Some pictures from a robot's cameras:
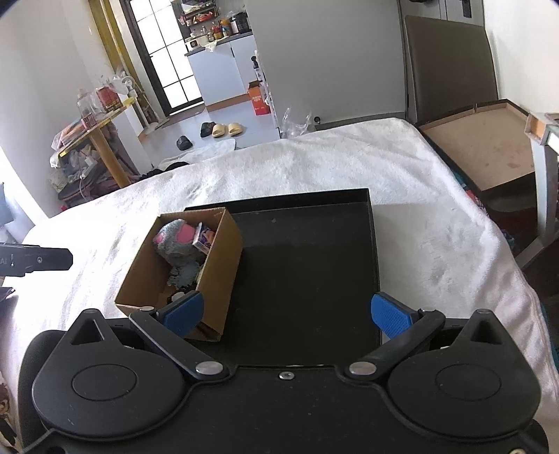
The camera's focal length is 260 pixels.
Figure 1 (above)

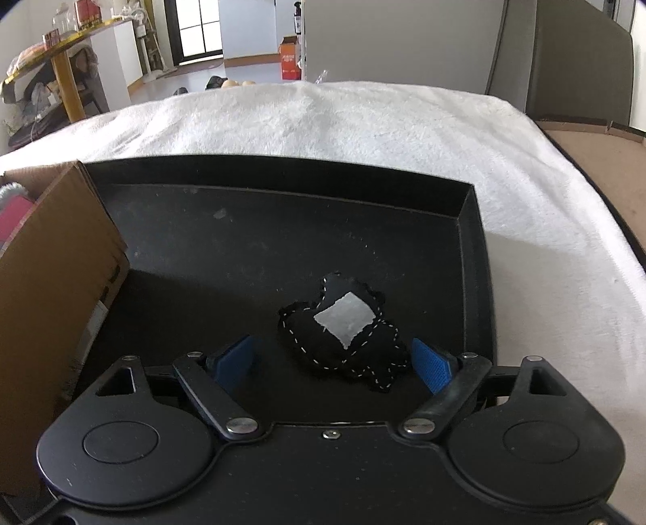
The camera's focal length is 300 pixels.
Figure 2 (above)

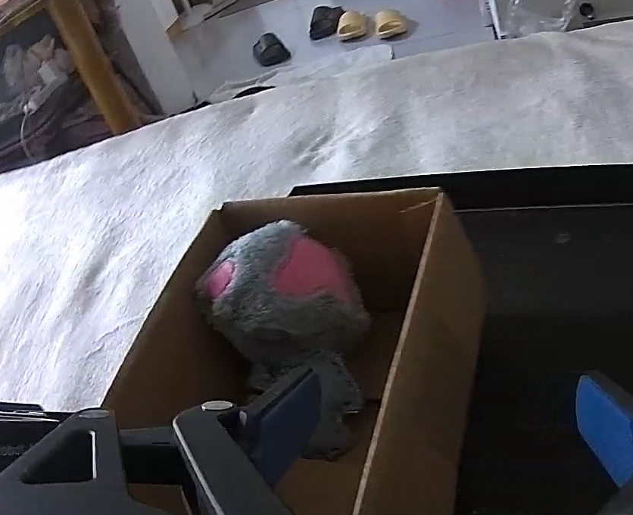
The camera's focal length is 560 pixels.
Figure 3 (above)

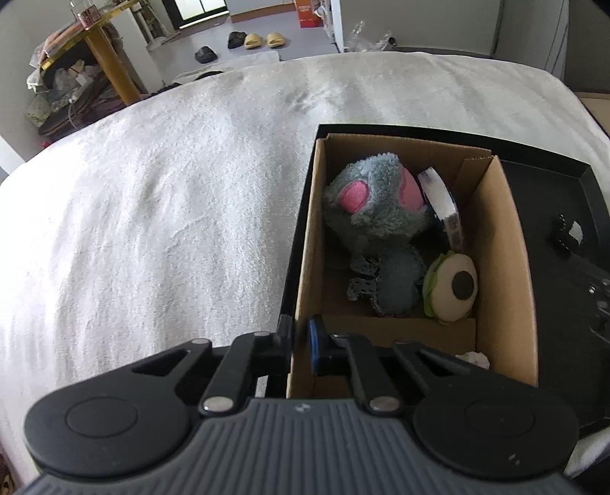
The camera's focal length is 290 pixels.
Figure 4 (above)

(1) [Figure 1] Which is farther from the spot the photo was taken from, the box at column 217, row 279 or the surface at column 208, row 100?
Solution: surface at column 208, row 100
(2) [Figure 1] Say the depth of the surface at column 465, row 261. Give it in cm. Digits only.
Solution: 32
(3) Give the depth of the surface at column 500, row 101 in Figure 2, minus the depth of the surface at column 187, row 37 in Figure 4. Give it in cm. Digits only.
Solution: -139
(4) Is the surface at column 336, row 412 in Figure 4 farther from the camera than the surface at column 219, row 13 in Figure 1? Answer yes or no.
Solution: No
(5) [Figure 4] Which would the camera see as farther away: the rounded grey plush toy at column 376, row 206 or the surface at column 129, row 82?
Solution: surface at column 129, row 82
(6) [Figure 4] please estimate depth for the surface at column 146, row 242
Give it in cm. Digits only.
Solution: 31
